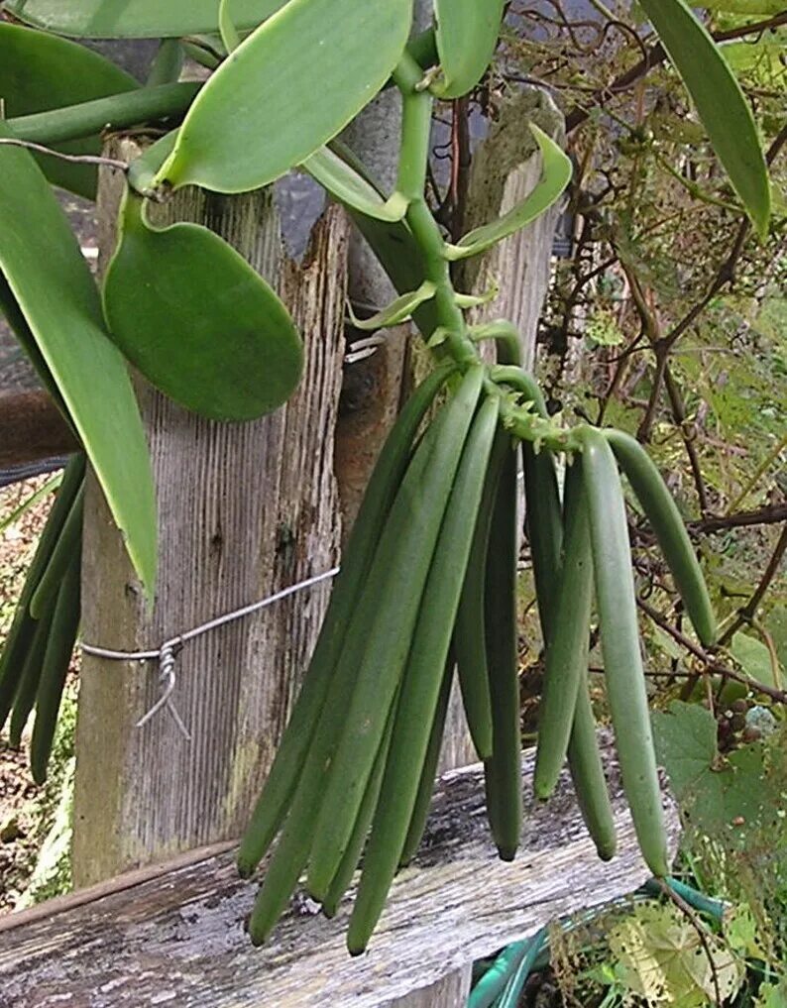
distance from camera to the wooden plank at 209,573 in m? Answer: Approx. 0.53 m
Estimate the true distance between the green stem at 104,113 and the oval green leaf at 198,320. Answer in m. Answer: Approx. 0.07 m
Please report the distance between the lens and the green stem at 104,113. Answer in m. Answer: Approx. 0.44 m
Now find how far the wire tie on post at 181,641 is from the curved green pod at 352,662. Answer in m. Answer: Approx. 0.09 m
